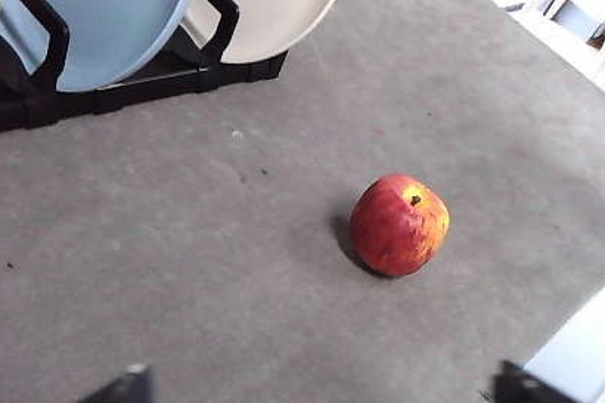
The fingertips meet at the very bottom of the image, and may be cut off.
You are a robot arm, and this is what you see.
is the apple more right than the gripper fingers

yep

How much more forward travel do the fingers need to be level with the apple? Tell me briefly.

Looks like 34.8 cm.

